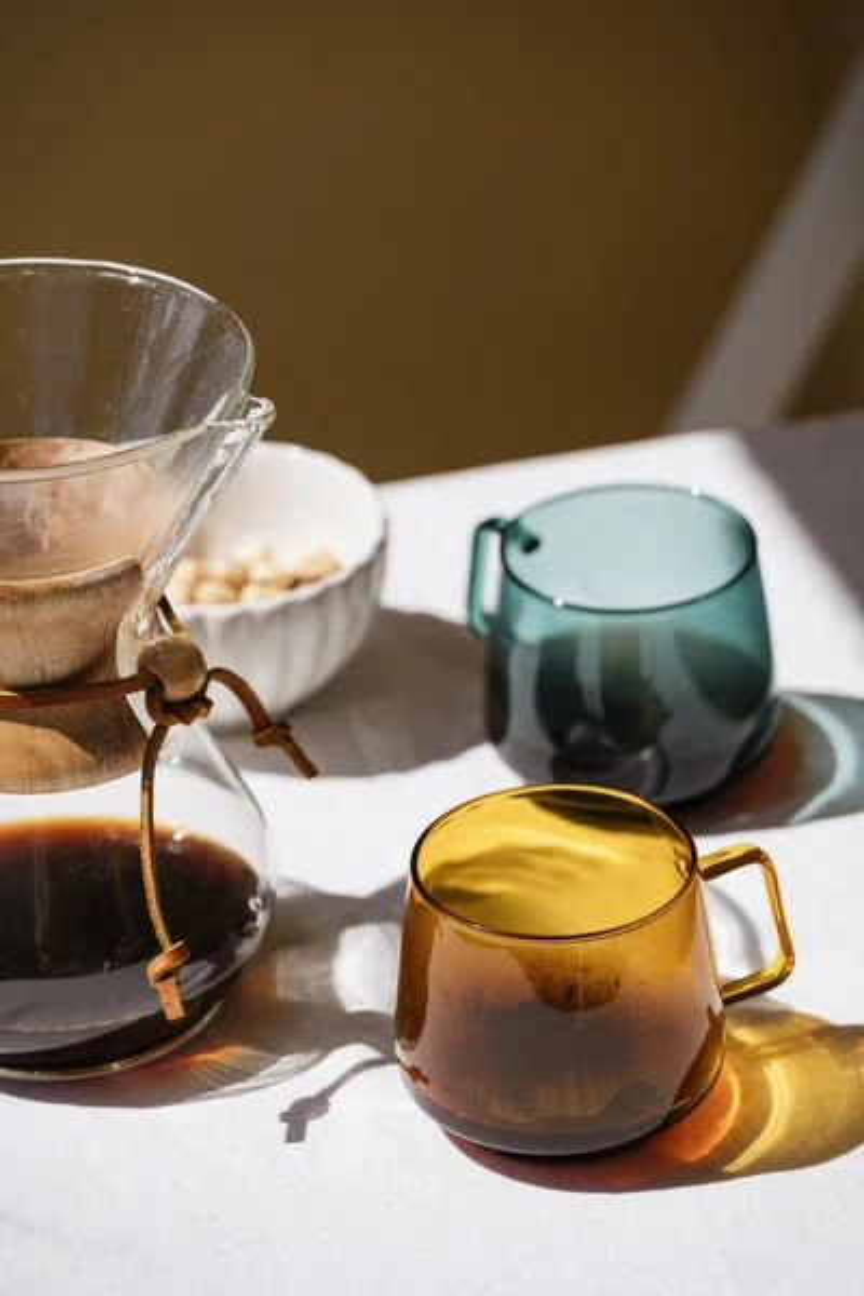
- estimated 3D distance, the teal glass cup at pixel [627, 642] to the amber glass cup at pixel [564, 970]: 18.2 centimeters
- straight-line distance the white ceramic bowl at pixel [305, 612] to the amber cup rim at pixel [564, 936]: 26.5 centimeters
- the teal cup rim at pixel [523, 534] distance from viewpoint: 103.7 centimeters
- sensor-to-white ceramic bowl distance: 104.4 centimeters
